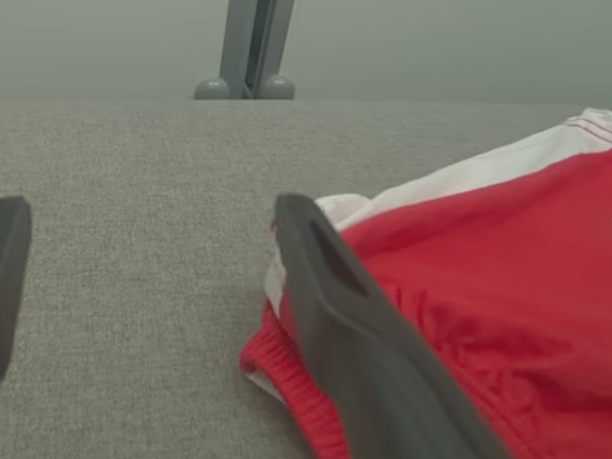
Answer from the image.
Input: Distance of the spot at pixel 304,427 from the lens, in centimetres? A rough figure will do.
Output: 20 cm
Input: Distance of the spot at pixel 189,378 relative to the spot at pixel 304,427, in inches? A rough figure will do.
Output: 2 in
